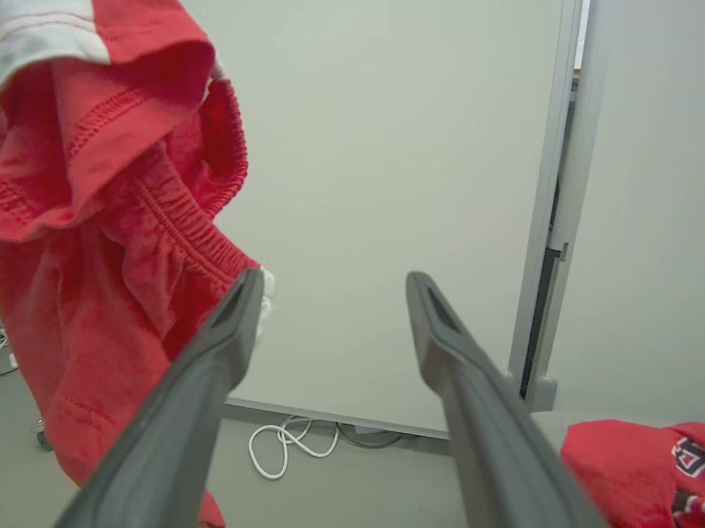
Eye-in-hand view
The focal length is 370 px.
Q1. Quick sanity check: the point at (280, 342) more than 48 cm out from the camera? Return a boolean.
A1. true

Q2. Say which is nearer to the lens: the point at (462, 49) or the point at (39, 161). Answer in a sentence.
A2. That would be the point at (39, 161).

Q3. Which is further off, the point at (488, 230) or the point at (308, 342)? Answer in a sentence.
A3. The point at (308, 342) is farther.

